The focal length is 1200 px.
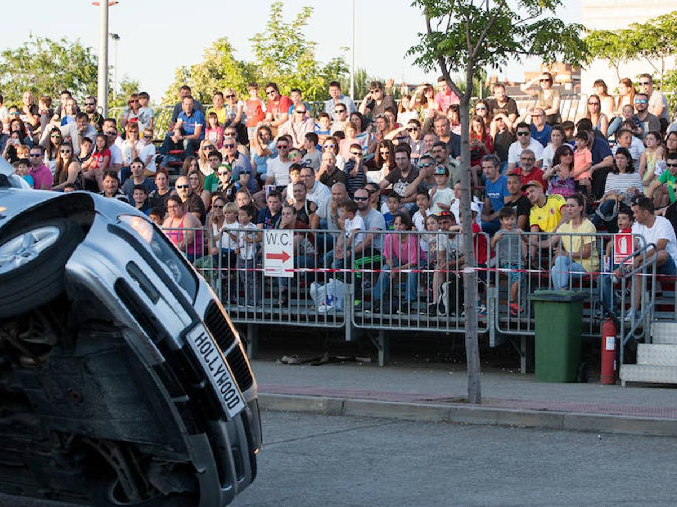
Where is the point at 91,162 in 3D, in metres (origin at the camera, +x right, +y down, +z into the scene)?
(-4.30, -1.59, 21.01)

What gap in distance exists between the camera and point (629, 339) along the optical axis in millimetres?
13385

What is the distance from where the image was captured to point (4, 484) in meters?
6.24

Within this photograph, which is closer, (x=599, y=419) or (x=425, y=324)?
(x=599, y=419)

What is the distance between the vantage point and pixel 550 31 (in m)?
12.0

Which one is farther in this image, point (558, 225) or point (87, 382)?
point (558, 225)

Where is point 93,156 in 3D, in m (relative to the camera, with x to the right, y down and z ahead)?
(-4.27, -1.70, 21.05)

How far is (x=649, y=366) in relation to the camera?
42.4ft

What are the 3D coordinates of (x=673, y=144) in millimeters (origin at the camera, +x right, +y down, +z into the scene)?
(4514, -1470, 15960)

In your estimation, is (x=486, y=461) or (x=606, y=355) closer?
(x=486, y=461)

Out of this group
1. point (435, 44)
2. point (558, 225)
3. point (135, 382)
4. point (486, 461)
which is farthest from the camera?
point (558, 225)

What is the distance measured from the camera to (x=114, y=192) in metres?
19.0

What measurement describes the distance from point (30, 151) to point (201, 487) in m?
15.8

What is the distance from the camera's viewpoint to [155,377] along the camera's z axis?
5458mm

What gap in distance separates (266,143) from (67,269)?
48.9ft

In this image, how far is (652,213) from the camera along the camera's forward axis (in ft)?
44.8

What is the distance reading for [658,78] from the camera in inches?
2229

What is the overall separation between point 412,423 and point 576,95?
15.9 m

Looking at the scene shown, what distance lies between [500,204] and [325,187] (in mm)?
2496

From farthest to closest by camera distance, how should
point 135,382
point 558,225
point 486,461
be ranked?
point 558,225
point 486,461
point 135,382

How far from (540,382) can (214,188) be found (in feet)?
24.2

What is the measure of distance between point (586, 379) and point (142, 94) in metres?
13.3

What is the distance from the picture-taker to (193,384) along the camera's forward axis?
5590 mm
